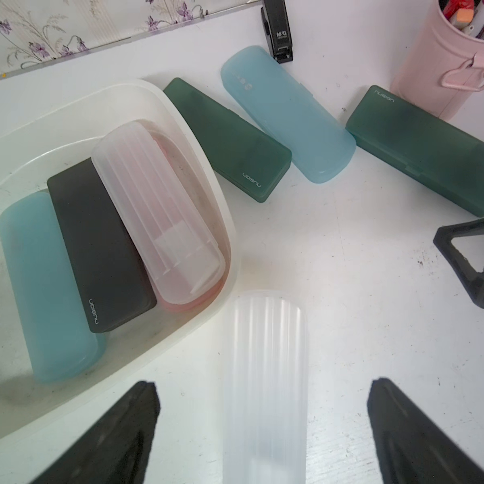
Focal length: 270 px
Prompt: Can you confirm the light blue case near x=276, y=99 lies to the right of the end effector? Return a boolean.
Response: True

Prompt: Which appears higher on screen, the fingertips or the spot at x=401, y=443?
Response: The fingertips

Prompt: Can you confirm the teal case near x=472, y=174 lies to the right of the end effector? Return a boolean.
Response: True

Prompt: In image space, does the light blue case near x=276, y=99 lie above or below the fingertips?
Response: Above

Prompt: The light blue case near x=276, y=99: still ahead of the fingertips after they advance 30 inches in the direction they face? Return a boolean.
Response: False

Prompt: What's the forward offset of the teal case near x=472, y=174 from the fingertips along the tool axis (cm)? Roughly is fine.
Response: 24

